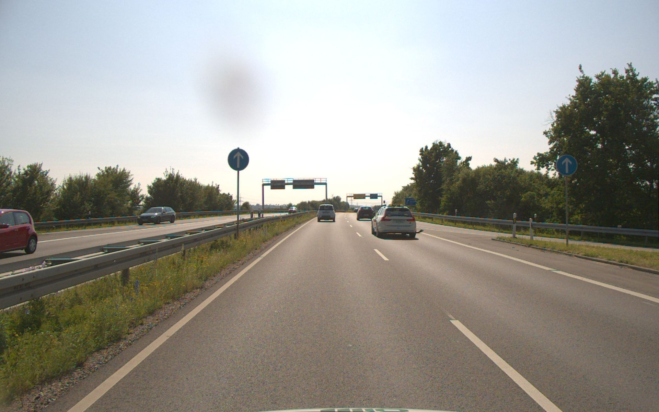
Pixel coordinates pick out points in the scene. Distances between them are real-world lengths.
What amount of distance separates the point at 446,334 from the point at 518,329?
109 centimetres

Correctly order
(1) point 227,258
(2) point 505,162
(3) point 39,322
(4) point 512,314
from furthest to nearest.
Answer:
(2) point 505,162
(1) point 227,258
(4) point 512,314
(3) point 39,322

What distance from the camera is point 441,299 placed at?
29.5 ft

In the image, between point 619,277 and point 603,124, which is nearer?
point 619,277

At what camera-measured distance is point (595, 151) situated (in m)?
33.2

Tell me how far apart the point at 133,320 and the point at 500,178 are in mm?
42329

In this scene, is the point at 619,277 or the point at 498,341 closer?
the point at 498,341

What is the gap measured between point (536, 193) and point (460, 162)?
19373 mm

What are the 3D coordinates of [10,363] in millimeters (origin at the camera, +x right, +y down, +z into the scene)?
(-2863, 1346, 4883)

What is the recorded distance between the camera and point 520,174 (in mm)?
43360

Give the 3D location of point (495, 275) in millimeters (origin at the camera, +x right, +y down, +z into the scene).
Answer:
(3510, 1525, 12141)

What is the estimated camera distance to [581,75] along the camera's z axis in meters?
35.3

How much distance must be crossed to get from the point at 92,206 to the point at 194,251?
42.0 metres

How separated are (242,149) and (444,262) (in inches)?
346

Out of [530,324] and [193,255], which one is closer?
[530,324]

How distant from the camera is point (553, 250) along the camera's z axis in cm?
1923

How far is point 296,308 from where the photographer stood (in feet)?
26.7

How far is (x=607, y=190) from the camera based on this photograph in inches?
1325

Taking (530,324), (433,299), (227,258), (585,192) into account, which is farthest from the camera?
(585,192)

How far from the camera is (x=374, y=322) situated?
7155 millimetres

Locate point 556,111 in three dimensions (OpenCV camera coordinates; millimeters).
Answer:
(14137, -5561, 35359)

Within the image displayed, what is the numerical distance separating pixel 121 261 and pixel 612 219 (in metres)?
31.4

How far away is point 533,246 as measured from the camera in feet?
69.8
